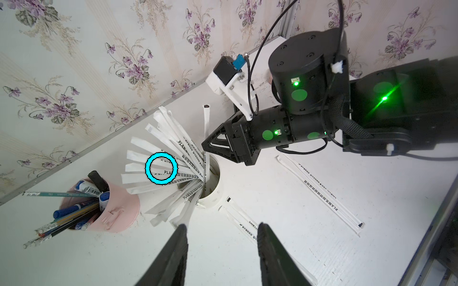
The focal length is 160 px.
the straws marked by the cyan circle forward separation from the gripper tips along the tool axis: 18.3 centimeters
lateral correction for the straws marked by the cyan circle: left
